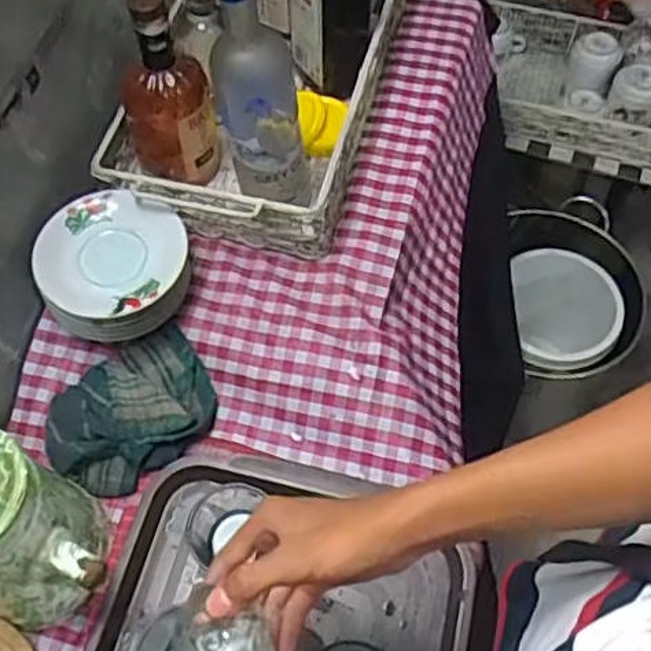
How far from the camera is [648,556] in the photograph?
477 millimetres

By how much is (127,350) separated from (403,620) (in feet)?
1.190

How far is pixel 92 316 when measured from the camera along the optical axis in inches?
28.41

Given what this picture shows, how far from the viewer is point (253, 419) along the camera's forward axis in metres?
0.775

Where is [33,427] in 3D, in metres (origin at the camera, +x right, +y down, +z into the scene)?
(-0.292, 0.102, 0.771)

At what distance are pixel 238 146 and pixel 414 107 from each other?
0.915 ft

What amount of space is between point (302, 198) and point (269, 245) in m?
0.062

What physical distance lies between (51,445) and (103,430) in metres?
0.058

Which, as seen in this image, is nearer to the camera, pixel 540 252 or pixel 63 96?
pixel 63 96

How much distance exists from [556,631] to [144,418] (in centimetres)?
40.0

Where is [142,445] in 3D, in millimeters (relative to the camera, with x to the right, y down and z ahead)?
(-173, 113, 736)

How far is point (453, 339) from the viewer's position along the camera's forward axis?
888 mm

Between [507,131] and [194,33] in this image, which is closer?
[194,33]

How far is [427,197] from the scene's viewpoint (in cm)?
89.3

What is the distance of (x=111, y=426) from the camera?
741 millimetres

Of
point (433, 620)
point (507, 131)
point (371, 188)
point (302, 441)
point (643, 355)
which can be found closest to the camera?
point (433, 620)

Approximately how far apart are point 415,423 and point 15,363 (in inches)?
16.17

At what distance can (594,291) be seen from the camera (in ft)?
4.788

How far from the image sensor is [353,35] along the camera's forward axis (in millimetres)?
869

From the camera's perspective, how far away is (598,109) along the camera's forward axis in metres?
1.321

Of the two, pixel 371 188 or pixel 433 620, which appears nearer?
pixel 433 620

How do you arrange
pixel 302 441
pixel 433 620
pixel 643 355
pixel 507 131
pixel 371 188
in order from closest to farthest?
pixel 433 620
pixel 302 441
pixel 371 188
pixel 507 131
pixel 643 355

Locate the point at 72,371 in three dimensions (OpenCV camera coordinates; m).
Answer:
(-0.260, 0.047, 0.791)
